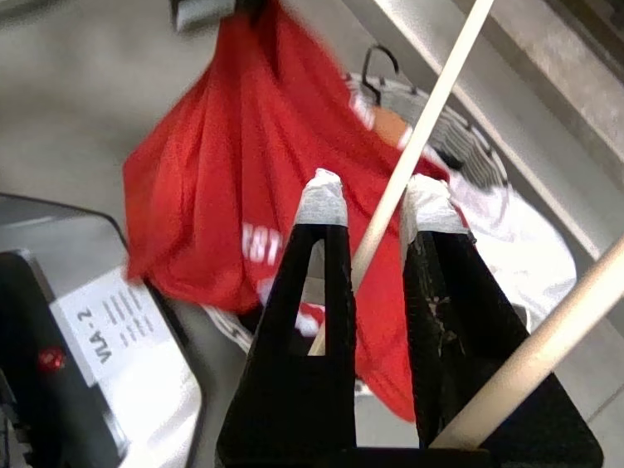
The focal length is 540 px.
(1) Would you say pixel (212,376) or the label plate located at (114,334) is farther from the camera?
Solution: Pixel (212,376)
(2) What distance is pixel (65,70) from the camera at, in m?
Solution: 0.949 m
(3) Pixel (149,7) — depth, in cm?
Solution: 100.4 cm
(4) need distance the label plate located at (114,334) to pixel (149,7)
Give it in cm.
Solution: 68.4 cm
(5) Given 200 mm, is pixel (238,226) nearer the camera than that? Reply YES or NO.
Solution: NO
